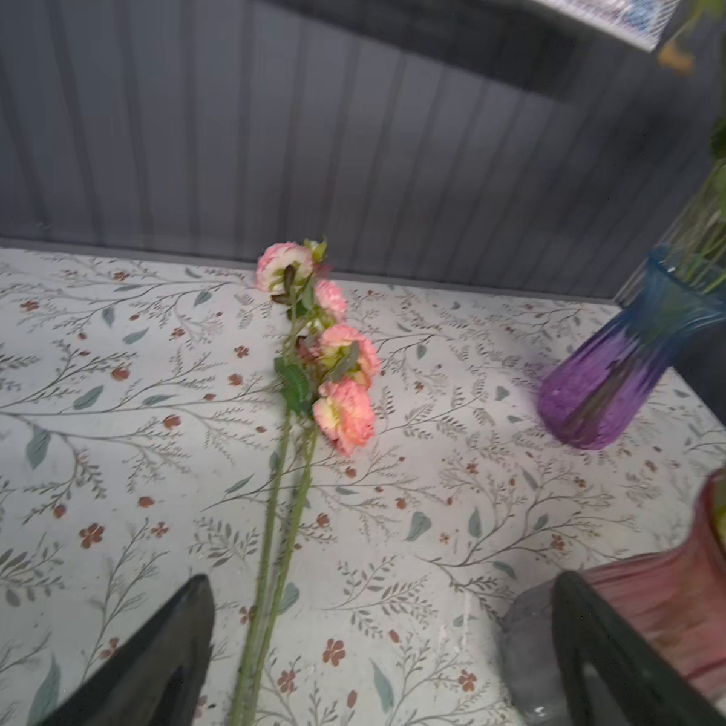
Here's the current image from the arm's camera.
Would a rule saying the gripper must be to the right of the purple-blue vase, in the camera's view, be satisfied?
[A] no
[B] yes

A

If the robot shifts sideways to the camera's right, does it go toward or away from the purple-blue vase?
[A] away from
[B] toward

B

